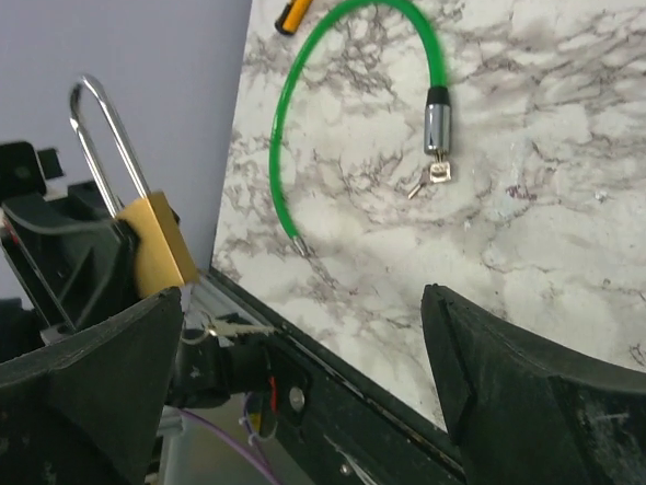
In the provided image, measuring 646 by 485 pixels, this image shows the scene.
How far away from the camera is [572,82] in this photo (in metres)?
0.297

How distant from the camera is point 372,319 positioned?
43.9cm

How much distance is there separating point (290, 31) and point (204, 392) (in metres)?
0.473

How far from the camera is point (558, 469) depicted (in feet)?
0.231

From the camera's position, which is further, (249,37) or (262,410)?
(249,37)

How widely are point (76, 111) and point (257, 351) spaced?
0.405 meters

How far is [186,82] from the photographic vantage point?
712mm

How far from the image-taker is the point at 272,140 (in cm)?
59.4

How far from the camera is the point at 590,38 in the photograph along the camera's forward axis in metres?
0.289

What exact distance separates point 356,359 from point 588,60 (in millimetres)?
332

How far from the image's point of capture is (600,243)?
27.9cm

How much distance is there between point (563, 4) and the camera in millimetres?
304

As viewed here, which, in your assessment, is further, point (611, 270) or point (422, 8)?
point (422, 8)

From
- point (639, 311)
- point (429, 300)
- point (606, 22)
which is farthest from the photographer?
point (606, 22)

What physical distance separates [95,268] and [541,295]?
292 millimetres

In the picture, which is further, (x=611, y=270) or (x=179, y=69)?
(x=179, y=69)

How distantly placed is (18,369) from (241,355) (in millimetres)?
485

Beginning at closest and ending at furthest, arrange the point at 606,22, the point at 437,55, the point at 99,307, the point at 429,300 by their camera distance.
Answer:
the point at 429,300 → the point at 99,307 → the point at 606,22 → the point at 437,55

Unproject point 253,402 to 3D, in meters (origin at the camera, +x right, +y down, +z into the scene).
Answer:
(-0.100, 0.228, 0.612)

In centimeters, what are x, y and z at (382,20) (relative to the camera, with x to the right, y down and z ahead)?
(6.3, -23.4, 44.9)

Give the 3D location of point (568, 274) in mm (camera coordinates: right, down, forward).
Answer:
(169, 22, 293)

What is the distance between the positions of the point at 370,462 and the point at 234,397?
29.0 centimetres

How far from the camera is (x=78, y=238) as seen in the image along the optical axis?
233 millimetres
